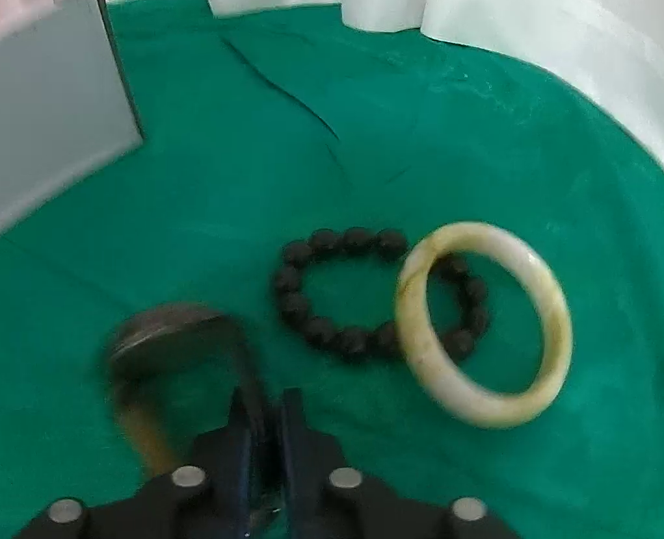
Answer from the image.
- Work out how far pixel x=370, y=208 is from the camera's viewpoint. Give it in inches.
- Pixel x=370, y=208 sits about 7.0 in away.
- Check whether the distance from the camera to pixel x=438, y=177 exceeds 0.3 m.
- no
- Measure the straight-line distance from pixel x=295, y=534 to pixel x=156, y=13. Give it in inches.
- roughly 17.2 in
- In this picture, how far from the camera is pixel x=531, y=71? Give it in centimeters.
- I'd estimate 27.3 cm.
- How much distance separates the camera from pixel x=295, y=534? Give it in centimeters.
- The camera is 6.1 cm from pixel x=295, y=534.
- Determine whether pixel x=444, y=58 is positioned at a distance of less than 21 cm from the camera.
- no
